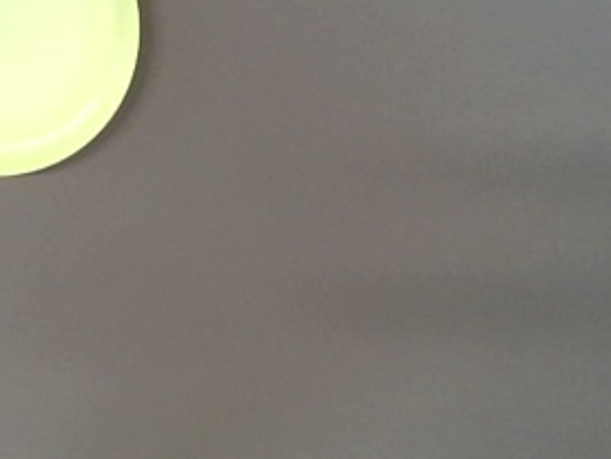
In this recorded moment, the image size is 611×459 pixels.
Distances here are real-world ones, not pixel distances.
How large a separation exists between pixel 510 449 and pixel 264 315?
0.703 ft

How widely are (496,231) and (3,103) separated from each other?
33.6 centimetres

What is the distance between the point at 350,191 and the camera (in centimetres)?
57.4

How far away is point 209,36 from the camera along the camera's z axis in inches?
20.75

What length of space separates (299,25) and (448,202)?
0.508 ft

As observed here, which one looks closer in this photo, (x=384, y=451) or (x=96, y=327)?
(x=96, y=327)

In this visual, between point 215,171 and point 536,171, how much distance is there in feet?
0.691

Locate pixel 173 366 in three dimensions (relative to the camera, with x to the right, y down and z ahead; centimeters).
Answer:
(-9.4, 9.7, 60.2)

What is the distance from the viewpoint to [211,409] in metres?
0.617

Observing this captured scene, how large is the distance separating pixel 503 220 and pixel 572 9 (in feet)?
0.461

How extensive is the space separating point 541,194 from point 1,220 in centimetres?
35.9

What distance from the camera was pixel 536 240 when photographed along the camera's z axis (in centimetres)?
60.3

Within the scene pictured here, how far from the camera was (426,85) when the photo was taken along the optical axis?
0.556m

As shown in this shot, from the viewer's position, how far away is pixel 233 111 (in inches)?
21.46

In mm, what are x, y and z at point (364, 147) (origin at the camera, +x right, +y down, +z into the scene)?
(36, -53, 565)

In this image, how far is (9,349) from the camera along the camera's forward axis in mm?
581

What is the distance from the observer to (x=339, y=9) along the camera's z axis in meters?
0.532

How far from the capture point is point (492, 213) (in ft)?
1.942

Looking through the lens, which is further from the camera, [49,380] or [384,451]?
[384,451]

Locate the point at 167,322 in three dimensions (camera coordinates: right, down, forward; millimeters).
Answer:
(-97, 64, 589)
